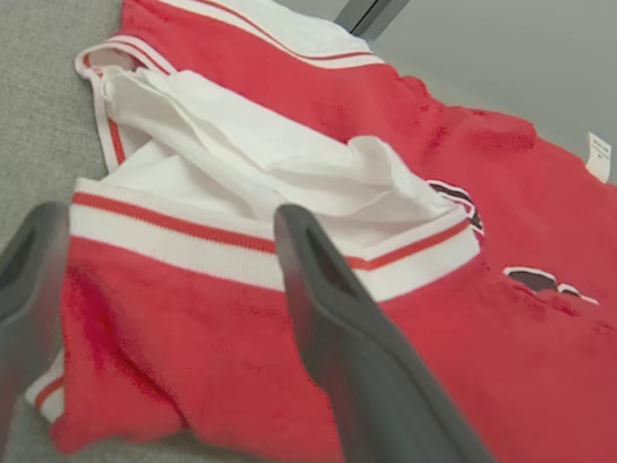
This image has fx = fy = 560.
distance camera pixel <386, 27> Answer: 28.6 inches.
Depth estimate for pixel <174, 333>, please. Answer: It's roughly 5.9 inches from the lens.
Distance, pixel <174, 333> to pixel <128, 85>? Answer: About 3.8 inches.
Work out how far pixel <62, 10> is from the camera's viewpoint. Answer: About 9.2 inches from the camera.
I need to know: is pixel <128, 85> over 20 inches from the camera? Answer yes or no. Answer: No.
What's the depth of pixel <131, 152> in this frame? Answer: About 7.9 inches.
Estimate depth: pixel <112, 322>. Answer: Depth: 5.7 inches.
